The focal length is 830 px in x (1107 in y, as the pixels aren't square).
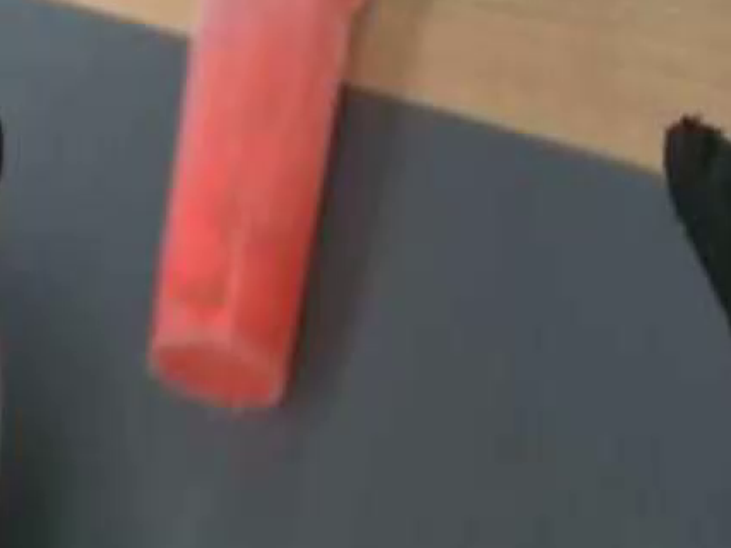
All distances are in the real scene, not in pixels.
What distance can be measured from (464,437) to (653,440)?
0.069m

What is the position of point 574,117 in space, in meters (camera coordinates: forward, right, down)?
(0.400, 0.096, -0.056)

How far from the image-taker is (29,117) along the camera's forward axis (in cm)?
45.3

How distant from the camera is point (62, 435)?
1.203 feet

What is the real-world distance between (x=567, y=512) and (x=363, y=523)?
0.075 m

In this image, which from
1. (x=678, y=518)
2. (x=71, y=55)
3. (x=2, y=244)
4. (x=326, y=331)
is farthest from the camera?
(x=71, y=55)

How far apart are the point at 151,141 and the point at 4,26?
138mm

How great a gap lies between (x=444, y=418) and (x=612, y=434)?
0.063m

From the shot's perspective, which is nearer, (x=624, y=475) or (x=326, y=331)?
(x=624, y=475)

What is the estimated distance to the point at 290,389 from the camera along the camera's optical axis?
36.1cm

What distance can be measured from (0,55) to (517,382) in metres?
0.334

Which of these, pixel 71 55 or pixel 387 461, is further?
pixel 71 55

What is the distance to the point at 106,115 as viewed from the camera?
44.4cm

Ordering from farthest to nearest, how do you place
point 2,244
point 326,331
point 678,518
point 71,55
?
1. point 71,55
2. point 2,244
3. point 326,331
4. point 678,518

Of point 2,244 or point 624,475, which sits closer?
point 624,475

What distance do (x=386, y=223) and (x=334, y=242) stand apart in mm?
25

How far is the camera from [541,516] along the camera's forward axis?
0.326 metres

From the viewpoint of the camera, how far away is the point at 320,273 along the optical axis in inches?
15.07

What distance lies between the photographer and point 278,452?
350mm

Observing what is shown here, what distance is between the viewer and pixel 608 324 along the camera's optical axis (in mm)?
353

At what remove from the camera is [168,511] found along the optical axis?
346 millimetres

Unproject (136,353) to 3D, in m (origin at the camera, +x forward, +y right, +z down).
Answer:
(0.379, -0.106, 0.027)

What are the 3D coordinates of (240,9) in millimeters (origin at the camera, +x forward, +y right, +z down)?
(360, -56, -88)
